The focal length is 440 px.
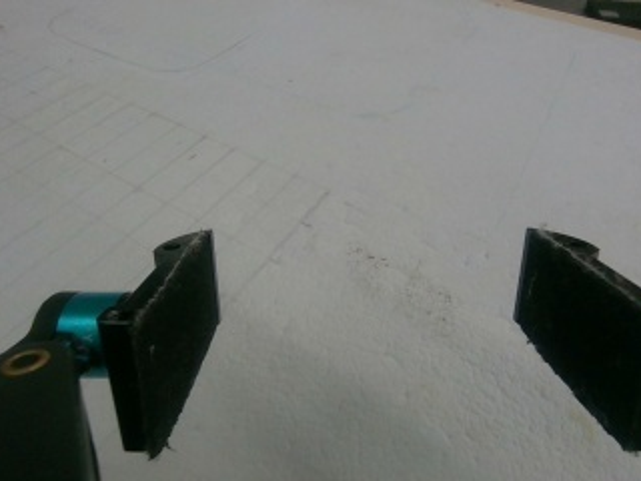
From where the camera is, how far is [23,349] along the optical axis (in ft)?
0.208

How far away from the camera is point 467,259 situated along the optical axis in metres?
0.182

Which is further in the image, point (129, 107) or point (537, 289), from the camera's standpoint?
point (129, 107)

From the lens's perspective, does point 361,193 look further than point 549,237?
Yes

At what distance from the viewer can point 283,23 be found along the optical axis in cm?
32.4

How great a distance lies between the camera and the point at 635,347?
0.220ft

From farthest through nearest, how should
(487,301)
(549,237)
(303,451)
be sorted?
(487,301)
(303,451)
(549,237)

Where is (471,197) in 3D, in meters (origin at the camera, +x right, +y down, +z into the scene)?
(0.072, -0.020, 0.206)

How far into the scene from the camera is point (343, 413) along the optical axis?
140mm

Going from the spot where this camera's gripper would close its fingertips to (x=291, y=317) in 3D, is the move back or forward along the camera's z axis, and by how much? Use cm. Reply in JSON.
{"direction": "forward", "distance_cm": 5.1}

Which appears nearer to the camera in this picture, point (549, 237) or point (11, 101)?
point (549, 237)

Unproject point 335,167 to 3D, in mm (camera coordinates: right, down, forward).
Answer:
(8, -37, 219)

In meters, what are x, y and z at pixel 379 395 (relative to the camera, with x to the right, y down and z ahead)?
(0.020, 0.052, 0.144)

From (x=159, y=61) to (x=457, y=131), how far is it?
0.644 ft

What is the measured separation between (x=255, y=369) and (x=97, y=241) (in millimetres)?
92

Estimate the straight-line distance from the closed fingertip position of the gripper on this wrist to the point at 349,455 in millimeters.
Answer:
63

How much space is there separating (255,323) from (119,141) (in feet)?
0.446

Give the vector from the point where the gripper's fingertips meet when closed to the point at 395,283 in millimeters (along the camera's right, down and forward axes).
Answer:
(21, 11, 61)

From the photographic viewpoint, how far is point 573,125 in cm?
24.5

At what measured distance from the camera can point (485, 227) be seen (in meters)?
0.194

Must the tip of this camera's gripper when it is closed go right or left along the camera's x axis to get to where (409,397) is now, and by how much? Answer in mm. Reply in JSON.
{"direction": "right", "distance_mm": 20}

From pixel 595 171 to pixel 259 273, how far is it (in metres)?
0.177

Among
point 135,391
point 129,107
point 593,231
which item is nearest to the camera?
point 135,391

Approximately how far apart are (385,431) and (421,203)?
0.105 meters

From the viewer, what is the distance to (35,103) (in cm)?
25.3

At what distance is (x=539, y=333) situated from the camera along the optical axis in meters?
0.093

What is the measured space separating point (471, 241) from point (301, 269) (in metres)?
0.075
